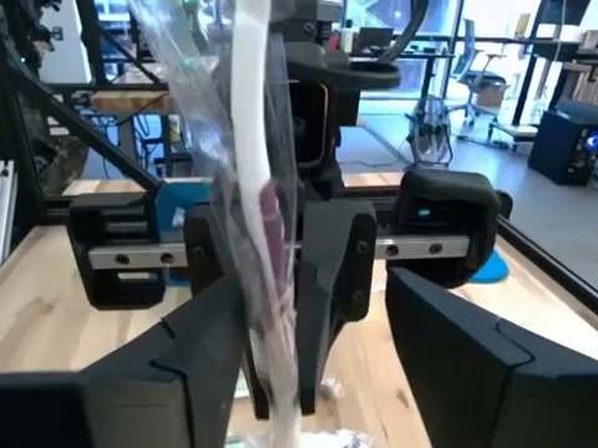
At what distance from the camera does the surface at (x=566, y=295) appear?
517 millimeters.
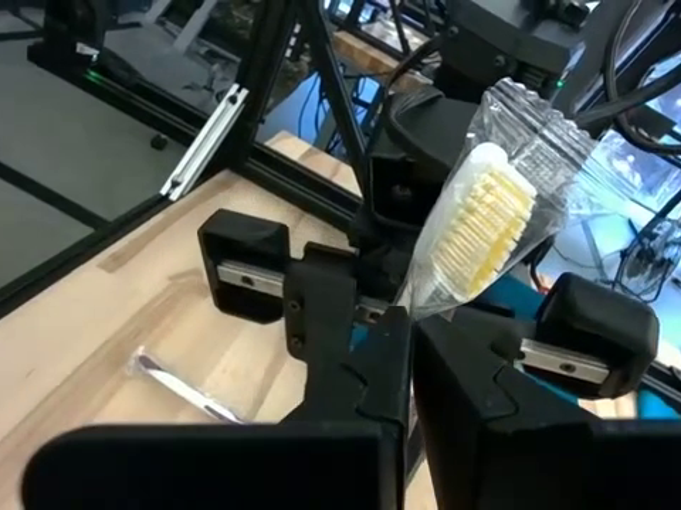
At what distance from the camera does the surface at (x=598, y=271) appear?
2910 millimeters.
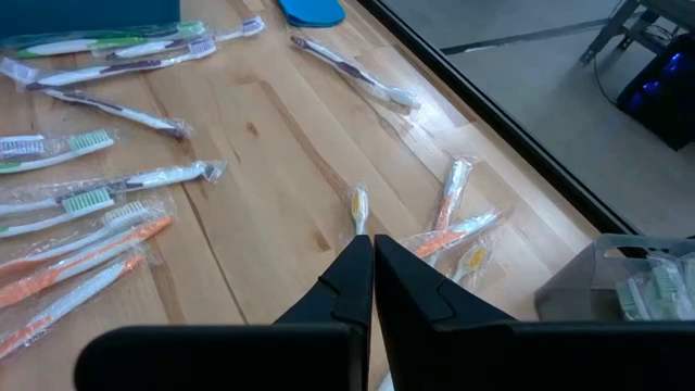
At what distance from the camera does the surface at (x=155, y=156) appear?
317 millimeters.
